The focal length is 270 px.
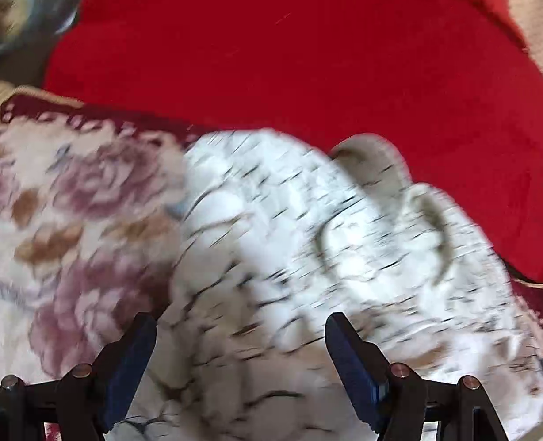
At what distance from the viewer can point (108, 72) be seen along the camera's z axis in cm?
35.6

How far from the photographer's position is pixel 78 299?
6.11 inches

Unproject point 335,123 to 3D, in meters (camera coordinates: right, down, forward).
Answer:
(0.099, -0.147, 0.387)

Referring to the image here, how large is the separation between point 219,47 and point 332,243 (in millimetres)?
350

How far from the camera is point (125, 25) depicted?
35.1cm

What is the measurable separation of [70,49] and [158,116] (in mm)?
290

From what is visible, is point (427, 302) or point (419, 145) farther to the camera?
point (419, 145)

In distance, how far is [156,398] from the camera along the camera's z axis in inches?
4.33

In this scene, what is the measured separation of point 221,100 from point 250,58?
0.086 meters

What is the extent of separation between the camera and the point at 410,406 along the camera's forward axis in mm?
54

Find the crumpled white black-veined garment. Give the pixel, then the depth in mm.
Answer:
(328, 294), 217 mm

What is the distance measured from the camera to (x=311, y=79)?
375 mm

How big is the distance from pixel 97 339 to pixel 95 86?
42.9 centimetres

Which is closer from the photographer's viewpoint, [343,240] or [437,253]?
[343,240]

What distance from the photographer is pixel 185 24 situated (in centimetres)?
35.5

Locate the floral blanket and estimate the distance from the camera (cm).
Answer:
(19,214), 18.3 cm

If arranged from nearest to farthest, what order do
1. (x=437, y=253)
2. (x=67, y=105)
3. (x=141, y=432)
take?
(x=141, y=432), (x=437, y=253), (x=67, y=105)

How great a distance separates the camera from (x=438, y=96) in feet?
1.238

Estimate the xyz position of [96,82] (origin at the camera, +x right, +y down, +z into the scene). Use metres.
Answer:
(-0.295, -0.253, 0.357)
